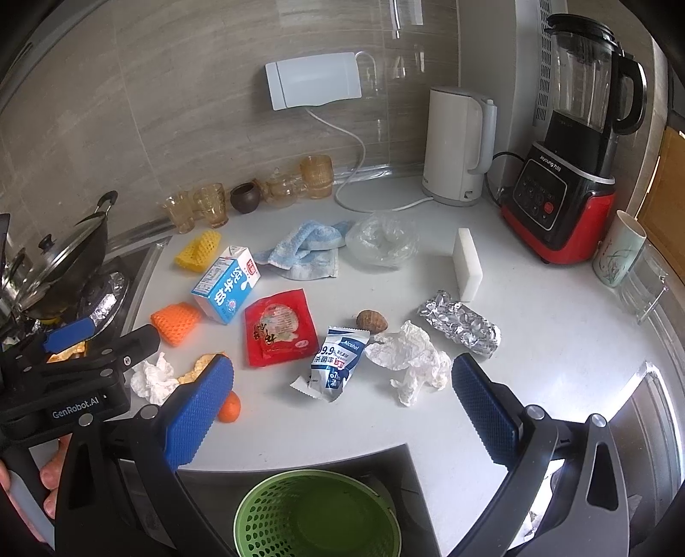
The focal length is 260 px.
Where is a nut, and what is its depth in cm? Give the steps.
Pixel: (370, 320)
Endpoints: (357, 315), (386, 328)
Apparent size = sqrt((386 - 357)**2 + (328 - 315)**2) = 32 px
Physical size ~ 4.1 cm
Depth = focal length * physical size / apparent size = 260 * 4.1 / 32 = 33.3 cm
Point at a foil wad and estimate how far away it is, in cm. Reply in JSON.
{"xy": [460, 327], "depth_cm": 31.9}
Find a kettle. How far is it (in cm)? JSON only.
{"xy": [457, 146], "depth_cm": 43.6}
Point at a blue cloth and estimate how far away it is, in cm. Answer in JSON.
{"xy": [305, 248], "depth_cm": 43.2}
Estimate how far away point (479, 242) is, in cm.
43.8
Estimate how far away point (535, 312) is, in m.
0.320
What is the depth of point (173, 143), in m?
0.461
